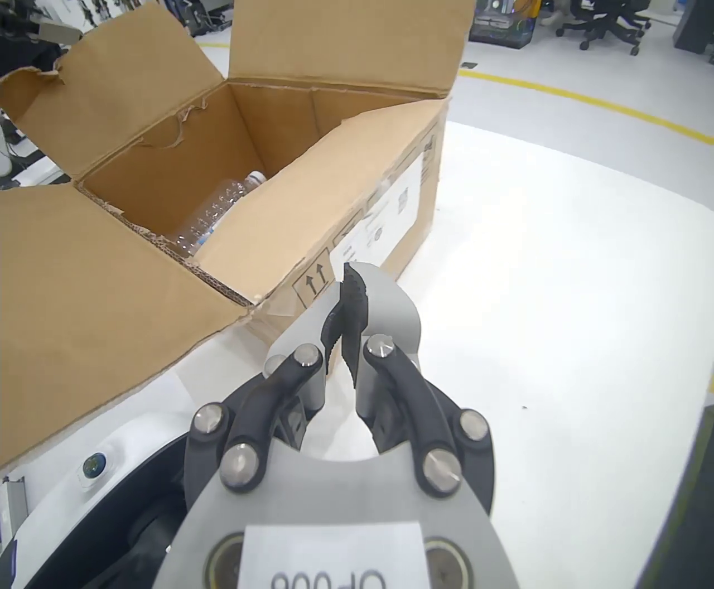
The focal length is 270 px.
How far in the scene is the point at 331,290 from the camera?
12.0cm

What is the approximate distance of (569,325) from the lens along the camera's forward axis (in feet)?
0.837

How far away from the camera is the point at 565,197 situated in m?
0.337

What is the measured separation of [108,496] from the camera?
47.7 cm

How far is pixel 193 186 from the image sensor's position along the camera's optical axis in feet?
1.173

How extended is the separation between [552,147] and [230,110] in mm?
1617

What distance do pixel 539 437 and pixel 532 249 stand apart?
0.669 ft

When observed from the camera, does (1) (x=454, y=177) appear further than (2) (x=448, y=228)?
Yes

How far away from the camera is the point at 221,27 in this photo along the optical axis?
3950 millimetres

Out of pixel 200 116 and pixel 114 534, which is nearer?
pixel 200 116

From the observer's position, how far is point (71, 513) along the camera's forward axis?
46.3 cm

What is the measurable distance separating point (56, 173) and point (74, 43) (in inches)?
76.55

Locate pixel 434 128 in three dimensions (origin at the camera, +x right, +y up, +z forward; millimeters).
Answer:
(68, 120, 196)

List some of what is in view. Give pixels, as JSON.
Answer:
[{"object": "clear bottle", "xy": [221, 208]}]

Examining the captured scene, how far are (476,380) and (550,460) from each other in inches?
3.24

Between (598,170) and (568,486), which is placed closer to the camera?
(568,486)

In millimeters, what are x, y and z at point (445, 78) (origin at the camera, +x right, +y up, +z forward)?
(76, 154, 187)

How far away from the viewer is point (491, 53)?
1.954m
